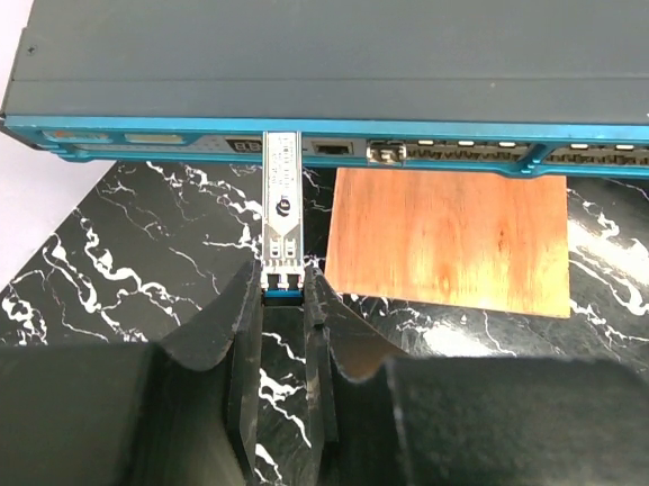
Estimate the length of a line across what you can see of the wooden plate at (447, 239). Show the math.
Actual span ≈ 22.1 cm
Edge pixels: (329, 237), (567, 246)
Apparent span = √((567 − 329)² + (246 − 237)²) = 238 px
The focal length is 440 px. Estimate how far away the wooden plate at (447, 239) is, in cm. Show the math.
Depth = focal length × actual span ÷ apparent span = 440 × 22.1 ÷ 238 = 40.9 cm
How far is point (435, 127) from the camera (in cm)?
14.7
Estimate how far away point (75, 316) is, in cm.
47.6
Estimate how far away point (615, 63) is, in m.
0.140
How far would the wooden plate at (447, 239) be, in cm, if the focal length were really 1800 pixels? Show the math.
Depth = focal length × actual span ÷ apparent span = 1800 × 22.1 ÷ 238 = 167.1 cm
